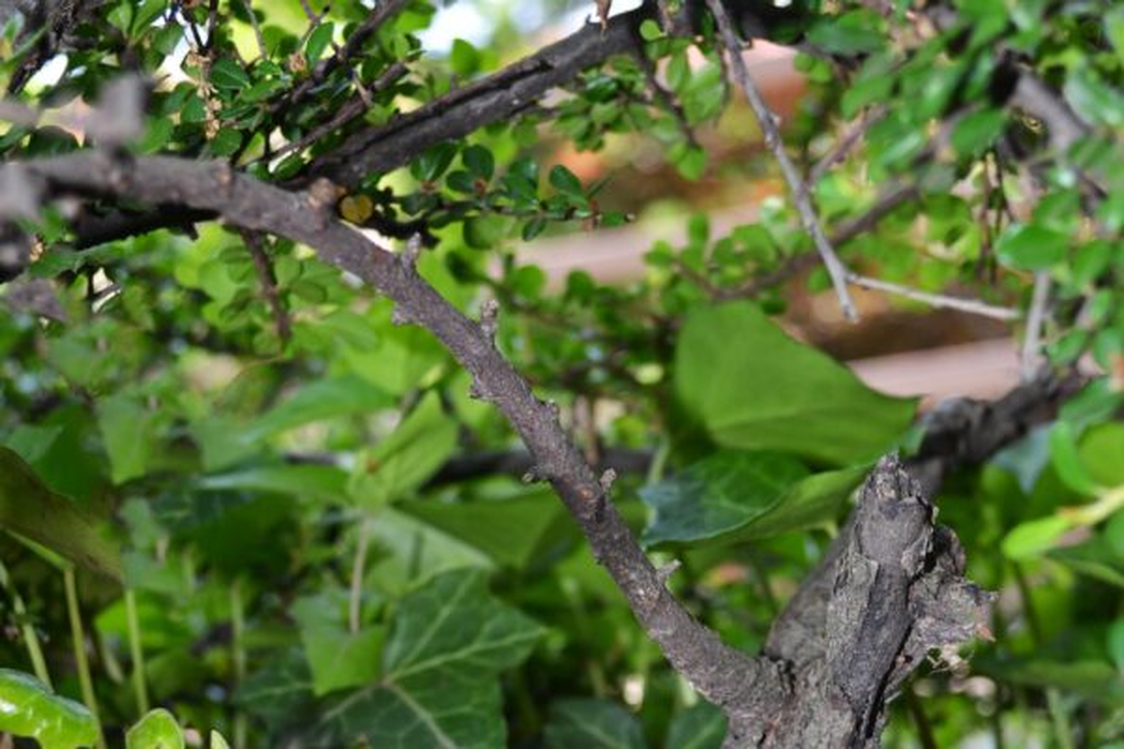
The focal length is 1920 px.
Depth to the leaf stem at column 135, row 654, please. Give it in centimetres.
61.9 cm.
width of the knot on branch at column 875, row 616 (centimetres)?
Maybe 3.4 cm.
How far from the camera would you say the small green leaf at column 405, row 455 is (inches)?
The camera is 25.6 in from the small green leaf at column 405, row 455.
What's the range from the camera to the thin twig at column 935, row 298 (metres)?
0.491 m or so.
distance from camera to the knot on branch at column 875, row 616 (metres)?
I'd estimate 0.481 m.
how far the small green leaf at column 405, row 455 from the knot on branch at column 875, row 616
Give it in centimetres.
Close to 21.8 cm.
